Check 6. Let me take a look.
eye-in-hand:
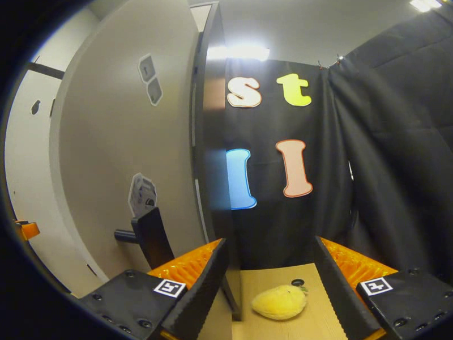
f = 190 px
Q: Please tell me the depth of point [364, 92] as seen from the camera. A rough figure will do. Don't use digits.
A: six hundred forty millimetres
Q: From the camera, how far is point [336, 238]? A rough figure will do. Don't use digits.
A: eight hundred thirteen millimetres
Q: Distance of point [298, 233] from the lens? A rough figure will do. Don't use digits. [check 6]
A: eight hundred thirty-six millimetres
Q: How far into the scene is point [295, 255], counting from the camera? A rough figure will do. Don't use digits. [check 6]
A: eight hundred twenty-seven millimetres
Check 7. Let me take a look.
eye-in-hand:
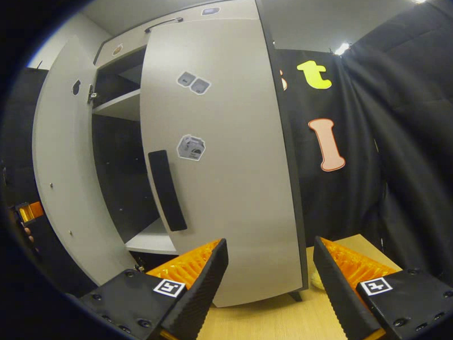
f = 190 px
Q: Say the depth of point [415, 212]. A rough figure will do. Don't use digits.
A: four hundred ninety-four millimetres
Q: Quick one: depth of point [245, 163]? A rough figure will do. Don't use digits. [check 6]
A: eight hundred forty-three millimetres
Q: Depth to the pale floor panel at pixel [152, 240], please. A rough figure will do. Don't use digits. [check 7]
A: four hundred ninety-five millimetres
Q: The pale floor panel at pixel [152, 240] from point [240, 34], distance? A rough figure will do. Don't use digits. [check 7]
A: six hundred sixty-one millimetres
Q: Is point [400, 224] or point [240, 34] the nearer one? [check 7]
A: point [240, 34]
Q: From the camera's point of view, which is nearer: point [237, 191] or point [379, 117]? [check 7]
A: point [237, 191]
